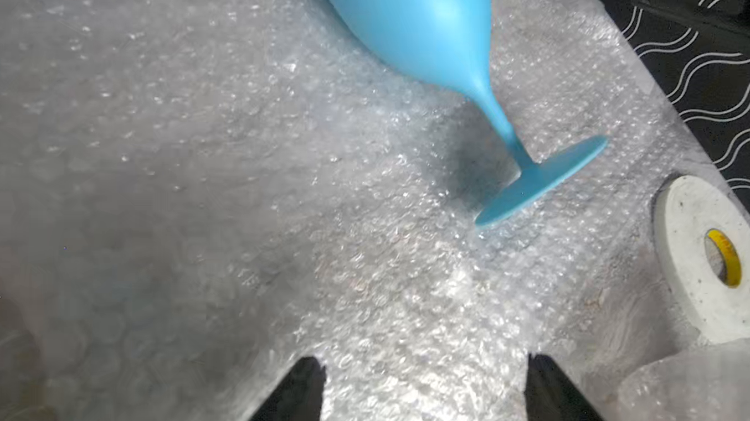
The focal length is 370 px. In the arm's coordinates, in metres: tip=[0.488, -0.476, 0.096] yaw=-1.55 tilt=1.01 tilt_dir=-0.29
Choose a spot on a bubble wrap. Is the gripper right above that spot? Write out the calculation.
Bubble wrap: pixel (393, 317)
Where the gripper would land: (354, 382)
Error right in the picture ~ 0.016 m
Error up in the picture ~ 0.025 m
Picture right, in the arm's axes = (cos(yaw), sin(yaw)) = (cos(-1.55), sin(-1.55)) = (0.021, -1.000)
Picture up, in the arm's axes = (-sin(yaw), cos(yaw)) = (1.000, 0.021)
Move = error right * picture right + error up * picture up = 0.016 * (0.021, -1.000) + 0.025 * (1.000, 0.021) = (0.025, -0.015) m
Target = tip + move = (0.488, -0.476) + (0.025, -0.015) = (0.513, -0.491) m
Distance to move = sqrt(0.025**2 + (-0.015)**2) = 0.029 m
Lined up (within 0.02 m)? 0.029 >= 0.02, so no
